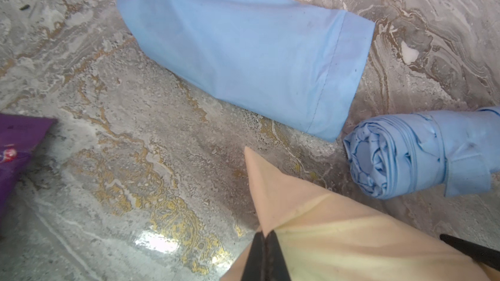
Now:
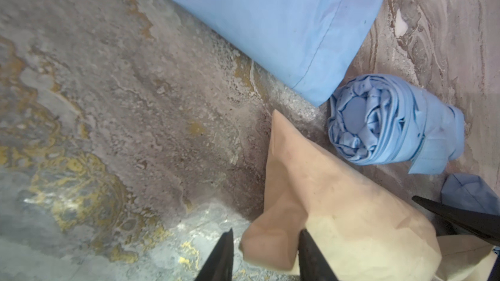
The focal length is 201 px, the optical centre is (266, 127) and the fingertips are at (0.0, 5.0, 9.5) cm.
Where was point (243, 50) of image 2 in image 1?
[263, 114]
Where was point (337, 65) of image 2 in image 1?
[339, 107]
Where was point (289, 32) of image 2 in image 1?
[293, 94]
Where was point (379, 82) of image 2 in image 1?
[375, 127]
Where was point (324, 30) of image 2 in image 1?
[321, 85]
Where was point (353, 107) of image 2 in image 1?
[361, 151]
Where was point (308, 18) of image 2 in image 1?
[305, 81]
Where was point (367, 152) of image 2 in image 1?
[381, 189]
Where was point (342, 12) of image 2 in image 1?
[334, 68]
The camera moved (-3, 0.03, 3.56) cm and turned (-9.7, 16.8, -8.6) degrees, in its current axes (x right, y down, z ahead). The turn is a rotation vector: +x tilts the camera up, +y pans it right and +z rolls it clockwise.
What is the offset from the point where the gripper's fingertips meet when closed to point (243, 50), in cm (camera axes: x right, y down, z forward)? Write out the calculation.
Same point in image 1: (263, 114)
Lens distortion: small
Corrected for the turn = (263, 114) rotated by (9.7, -16.8, 8.6) degrees = (206, 72)
Shift in x = 206 − 243 = -37 px
Pixels from centre = 206 − 266 = -60 px
Depth = (focal length × move right − pixels from centre × move ahead) ÷ shift = (201 × (-3) − (-60) × 3.56) ÷ (-37) = (-603 − (-213.6)) ÷ (-37) = -389.4 ÷ (-37) = 10.5 cm
Right of the camera ≈ -1.2 cm
Down from the camera ≈ -3.8 cm
From the fingertips = (right, down, depth) − fingertips = (-1.2, -3.8, 10.5) − (0.0, 5.0, 9.5) = (-1.2, -8.8, 1.0) cm
Would the fingertips close on that exact spot? no
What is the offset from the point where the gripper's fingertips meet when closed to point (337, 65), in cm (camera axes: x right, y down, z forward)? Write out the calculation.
Same point in image 1: (339, 107)
Lens distortion: small
Corrected for the turn = (339, 107) rotated by (9.7, -16.8, 8.6) degrees = (283, 81)
Shift in x = 283 − 337 = -54 px
Pixels from centre = 283 − 266 = 17 px
Depth = (focal length × move right − pixels from centre × move ahead) ÷ shift = (201 × (-3) − 17 × 3.56) ÷ (-54) = (-603 − 60.52) ÷ (-54) = -663.52 ÷ (-54) = 12.3 cm
Right of the camera ≈ 4.4 cm
Down from the camera ≈ -3.6 cm
From the fingertips = (right, down, depth) − fingertips = (4.4, -3.6, 12.3) − (0.0, 5.0, 9.5) = (4.4, -8.6, 2.8) cm
Would the fingertips close on that exact spot? no
